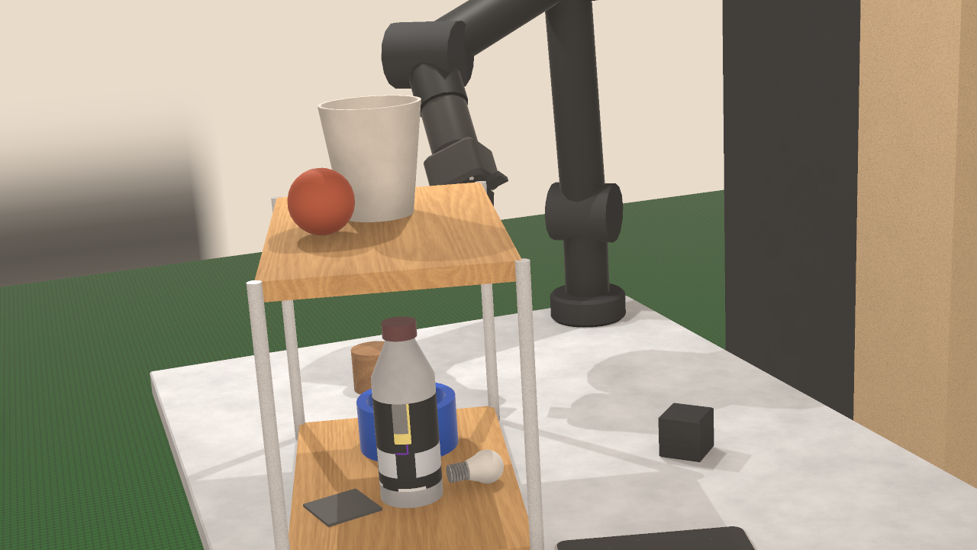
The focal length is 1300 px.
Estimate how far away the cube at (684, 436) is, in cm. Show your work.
Physical size ≈ 5.1 cm
Endpoints: (682, 459), (689, 405)
Apparent size = √((689 - 682)² + (459 - 405)²) = 54 px
Depth = focal length × physical size / apparent size = 1300 × 5.1 / 54 = 122.8 cm
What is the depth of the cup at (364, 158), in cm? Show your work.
Physical size ≈ 7.6 cm
Endpoints: (330, 158), (417, 158)
Apparent size = 417 - 330 = 87 px
Depth = focal length × physical size / apparent size = 1300 × 7.6 / 87 = 113.6 cm
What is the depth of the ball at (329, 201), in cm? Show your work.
Physical size ≈ 5.5 cm
Endpoints: (287, 201), (354, 201)
Apparent size = 354 - 287 = 67 px
Depth = focal length × physical size / apparent size = 1300 × 5.5 / 67 = 106.7 cm
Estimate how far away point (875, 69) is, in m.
2.126
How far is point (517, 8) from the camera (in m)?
1.477
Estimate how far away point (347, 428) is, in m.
1.313
